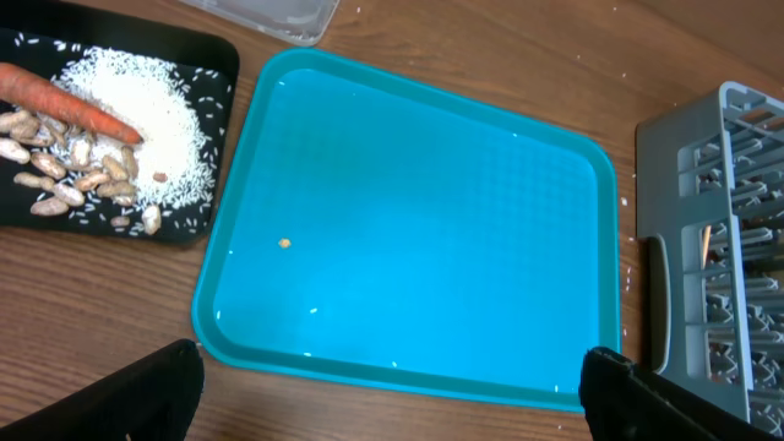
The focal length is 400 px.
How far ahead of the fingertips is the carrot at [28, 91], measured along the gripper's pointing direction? roughly 9.3 inches
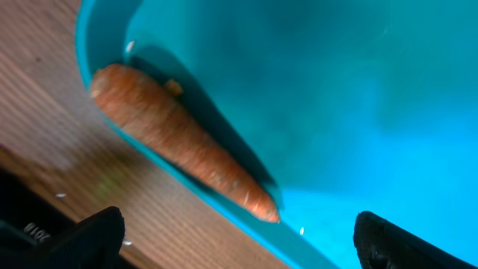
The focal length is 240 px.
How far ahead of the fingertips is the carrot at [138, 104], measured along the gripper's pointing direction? roughly 1.2 inches
